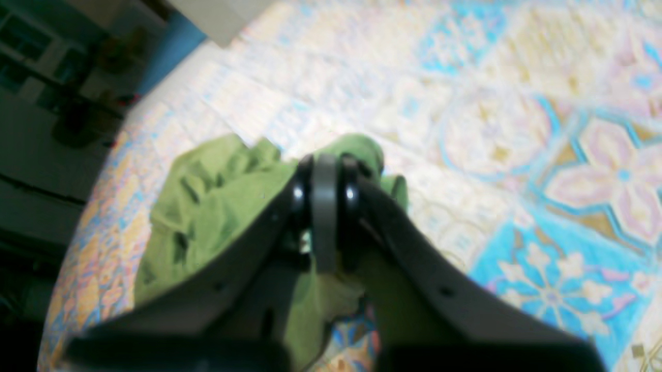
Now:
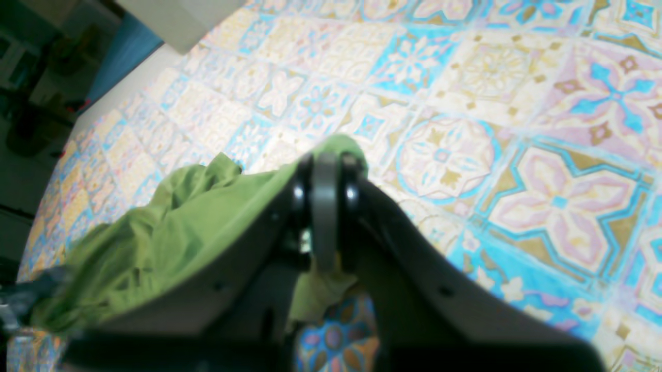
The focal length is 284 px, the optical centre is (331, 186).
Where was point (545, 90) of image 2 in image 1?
[605, 61]
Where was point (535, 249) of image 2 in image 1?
[598, 223]
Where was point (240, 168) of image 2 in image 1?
[279, 151]
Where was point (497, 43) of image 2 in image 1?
[554, 16]
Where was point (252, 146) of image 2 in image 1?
[290, 130]
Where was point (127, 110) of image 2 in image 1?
[173, 102]
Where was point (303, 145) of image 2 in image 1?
[341, 128]
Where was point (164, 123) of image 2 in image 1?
[207, 113]
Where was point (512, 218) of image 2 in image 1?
[572, 193]
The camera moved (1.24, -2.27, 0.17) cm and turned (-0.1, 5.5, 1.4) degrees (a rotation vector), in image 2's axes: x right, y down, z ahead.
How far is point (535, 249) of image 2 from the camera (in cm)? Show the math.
Match in image 1: (598, 223)
Lens distortion: small
With the camera's turn undone = (598, 223) rotated by (0.1, -5.5, -1.4) degrees = (551, 214)
Parallax in y = 214 - 249 = -35 px
Pixels from centre = 214 - 186 = 28 px
Depth = (focal length * move down - pixels from centre * move ahead) / parallax = (284 * (-2.27) - 28 * 0.17) / (-35) = (-644.68 - 4.76) / (-35) = -649.44 / (-35) = 18.6 cm
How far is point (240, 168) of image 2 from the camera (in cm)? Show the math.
Match in image 1: (279, 151)
Lens distortion: small
With the camera's turn undone = (279, 151) rotated by (0.1, -5.5, -1.4) degrees = (249, 151)
Parallax in y = 151 - 168 = -17 px
Pixels from centre = 151 - 186 = -35 px
Depth = (focal length * move down - pixels from centre * move ahead) / parallax = (284 * (-2.27) - (-35) * 0.17) / (-17) = (-644.68 - (-5.95)) / (-17) = -638.73 / (-17) = 37.6 cm
